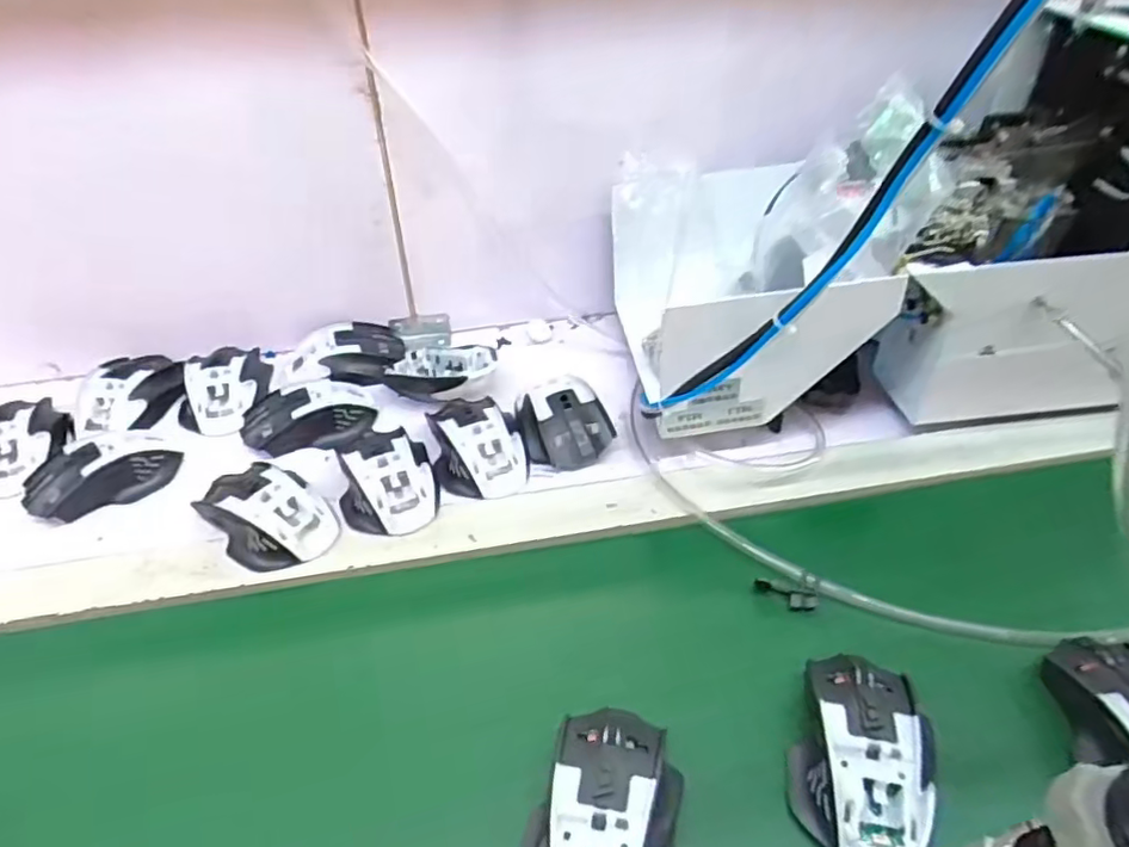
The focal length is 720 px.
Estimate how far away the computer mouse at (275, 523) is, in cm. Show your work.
Opposite edges: (233, 473), (301, 564)
Real size ≈ 8.5 cm
Size in the image = √((301 - 233)² + (564 - 473)²) = 114 px
Depth = focal length × real size / size in the image = 720 × 8.5 / 114 = 53.7 cm
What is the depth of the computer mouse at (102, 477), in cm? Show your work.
Opposite edges: (21, 502), (183, 451)
Real size ≈ 13.6 cm
Size in the image = √((183 - 21)² + (502 - 451)²) = 170 px
Depth = focal length × real size / size in the image = 720 × 13.6 / 170 = 57.6 cm
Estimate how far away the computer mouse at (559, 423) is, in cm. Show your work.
Opposite edges: (548, 379), (581, 468)
Real size ≈ 8.0 cm
Size in the image = √((581 - 548)² + (468 - 379)²) = 95 px
Depth = focal length × real size / size in the image = 720 × 8.0 / 95 = 60.6 cm
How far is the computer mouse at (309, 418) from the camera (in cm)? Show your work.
Opposite edges: (240, 431), (377, 405)
Real size ≈ 12.2 cm
Size in the image = √((377 - 240)² + (431 - 405)²) = 139 px
Depth = focal length × real size / size in the image = 720 × 12.2 / 139 = 63.2 cm
